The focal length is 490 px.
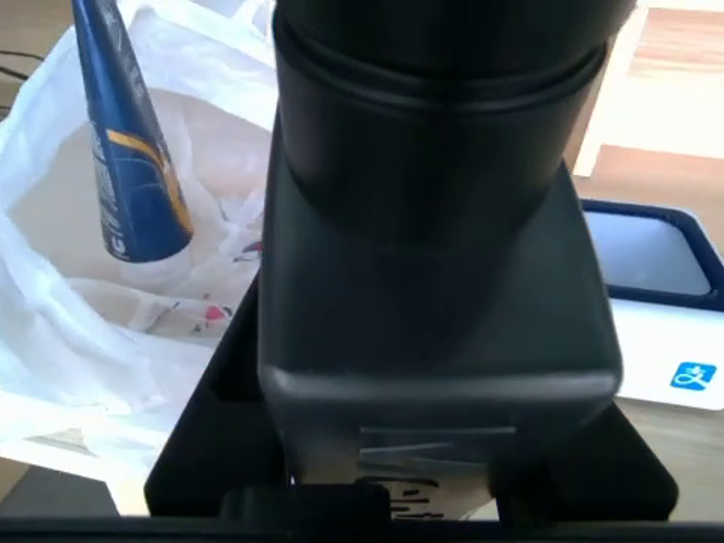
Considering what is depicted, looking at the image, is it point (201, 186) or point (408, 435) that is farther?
point (201, 186)

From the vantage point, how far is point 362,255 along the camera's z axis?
61mm

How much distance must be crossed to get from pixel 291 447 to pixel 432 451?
1.9 centimetres

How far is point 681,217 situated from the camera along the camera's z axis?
305 mm

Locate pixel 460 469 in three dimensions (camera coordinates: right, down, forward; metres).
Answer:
(0.015, 0.030, 0.074)

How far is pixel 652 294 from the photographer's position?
25.5cm

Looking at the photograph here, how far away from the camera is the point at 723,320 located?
0.24 m

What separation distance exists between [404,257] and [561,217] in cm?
2.2

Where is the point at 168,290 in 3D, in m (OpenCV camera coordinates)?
(-0.126, 0.013, 0.315)

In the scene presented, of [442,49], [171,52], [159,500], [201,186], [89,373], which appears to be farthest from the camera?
[201,186]

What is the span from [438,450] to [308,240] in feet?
0.11

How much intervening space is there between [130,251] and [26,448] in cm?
11.8

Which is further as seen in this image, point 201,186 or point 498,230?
point 201,186

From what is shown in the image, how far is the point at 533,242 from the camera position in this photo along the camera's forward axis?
0.207 feet

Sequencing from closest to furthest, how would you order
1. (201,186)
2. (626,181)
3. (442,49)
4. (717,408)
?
(442,49) → (717,408) → (201,186) → (626,181)

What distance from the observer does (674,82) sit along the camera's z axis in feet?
1.72

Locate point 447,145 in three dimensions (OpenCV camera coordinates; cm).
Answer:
(0.9, -1.3, 5.0)

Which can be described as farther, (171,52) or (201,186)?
(201,186)

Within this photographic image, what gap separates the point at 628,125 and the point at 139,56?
50.7cm

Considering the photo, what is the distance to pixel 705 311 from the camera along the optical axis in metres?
0.25

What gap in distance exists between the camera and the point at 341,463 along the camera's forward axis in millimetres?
71

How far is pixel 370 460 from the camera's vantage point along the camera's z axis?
7.0 cm

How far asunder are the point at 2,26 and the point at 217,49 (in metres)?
0.50
